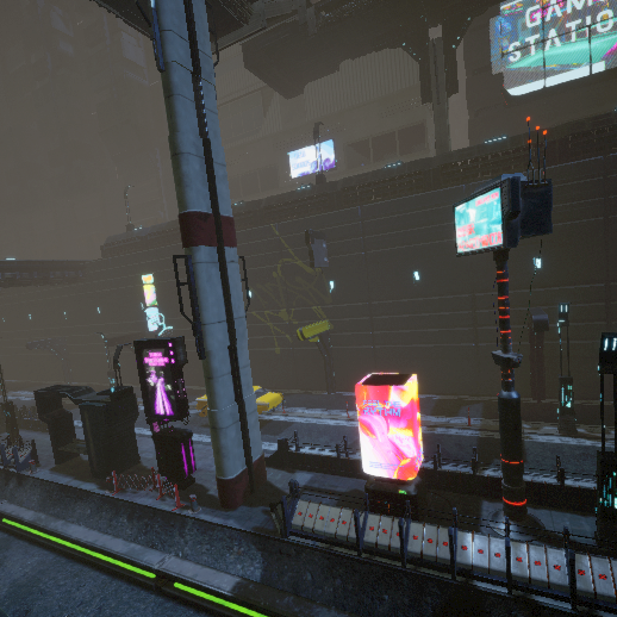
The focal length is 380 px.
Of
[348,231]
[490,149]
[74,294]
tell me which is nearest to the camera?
[490,149]

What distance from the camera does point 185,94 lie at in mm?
12309

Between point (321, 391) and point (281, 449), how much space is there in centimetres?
1110

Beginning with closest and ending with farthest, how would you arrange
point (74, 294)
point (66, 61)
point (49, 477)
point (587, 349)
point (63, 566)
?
point (63, 566) → point (49, 477) → point (587, 349) → point (74, 294) → point (66, 61)

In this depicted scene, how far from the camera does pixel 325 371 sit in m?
25.4

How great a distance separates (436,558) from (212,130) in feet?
48.0

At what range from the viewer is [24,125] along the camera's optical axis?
6262cm

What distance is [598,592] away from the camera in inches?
315

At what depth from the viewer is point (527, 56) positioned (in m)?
28.3

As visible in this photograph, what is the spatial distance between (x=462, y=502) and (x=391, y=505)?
2771 millimetres

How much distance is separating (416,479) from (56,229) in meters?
68.7

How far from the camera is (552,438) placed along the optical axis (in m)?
15.9

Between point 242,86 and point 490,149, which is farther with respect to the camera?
point 242,86

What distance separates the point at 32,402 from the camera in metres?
32.4

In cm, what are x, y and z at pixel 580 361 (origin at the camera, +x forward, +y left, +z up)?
(1993, -1402, -279)

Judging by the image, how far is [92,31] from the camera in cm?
4899

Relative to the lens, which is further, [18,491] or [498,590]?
[18,491]

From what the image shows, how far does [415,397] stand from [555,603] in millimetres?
15021

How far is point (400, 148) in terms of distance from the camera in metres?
37.4

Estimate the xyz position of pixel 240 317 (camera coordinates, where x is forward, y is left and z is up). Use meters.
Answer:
(13.86, 2.52, -0.36)

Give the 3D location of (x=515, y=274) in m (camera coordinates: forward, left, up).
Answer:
(20.86, -11.05, 1.76)

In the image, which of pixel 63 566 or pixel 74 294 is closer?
pixel 63 566

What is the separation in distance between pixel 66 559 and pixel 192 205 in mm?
13033
